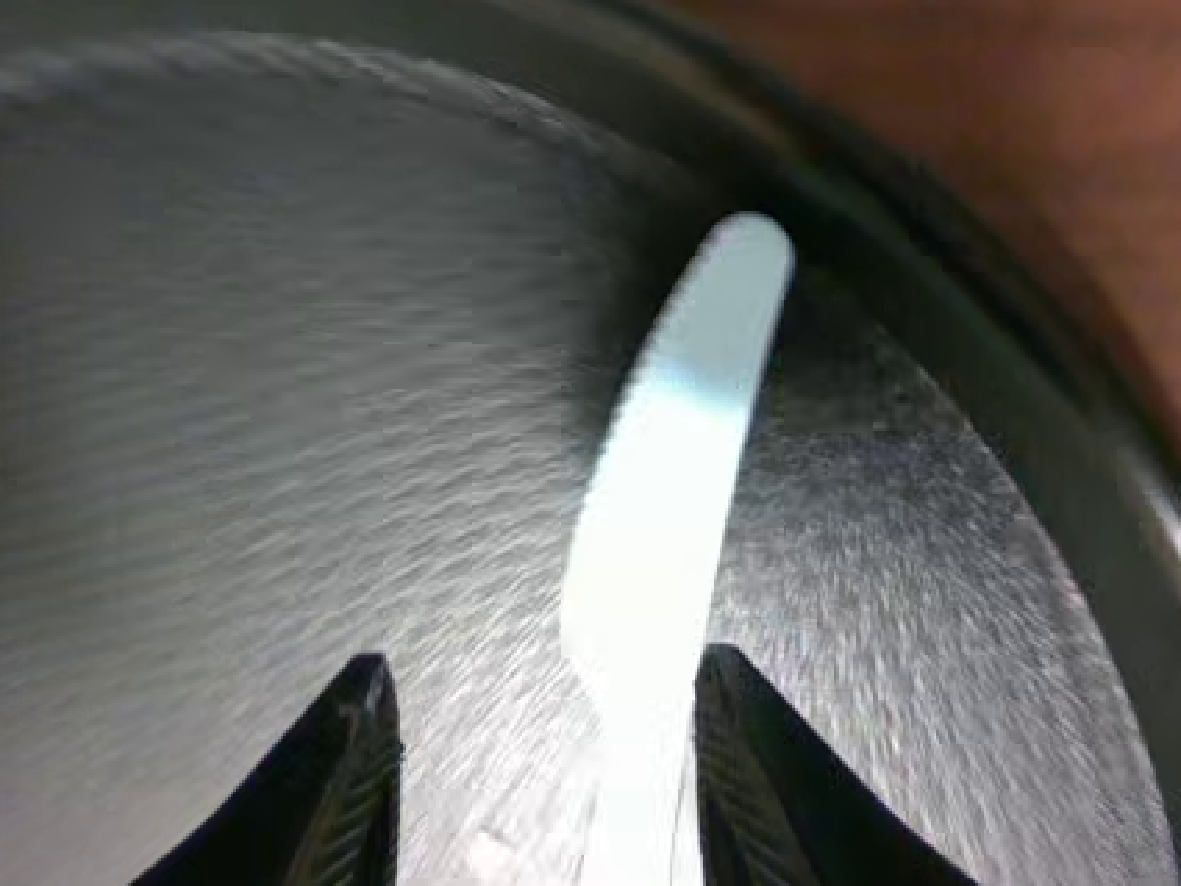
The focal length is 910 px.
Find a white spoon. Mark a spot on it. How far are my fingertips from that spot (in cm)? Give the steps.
Where the fingertips would meet: pixel (551, 727), depth ≈ 9.5 cm
White spoon: pixel (662, 456), depth ≈ 13.5 cm
Forward = object depth - fingertip depth = 13.5 - 9.5 = 4.0 cm
Right of the fingertips ≈ 1.7 cm
Down from the fingertips ≈ -2.6 cm
Straight-line distance = √(forward² + right² + down²) = √(4.0² + 1.7² + (-2.6)²) = 5.1 cm
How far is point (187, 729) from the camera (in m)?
0.164
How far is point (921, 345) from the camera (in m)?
0.132
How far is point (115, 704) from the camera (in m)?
0.166
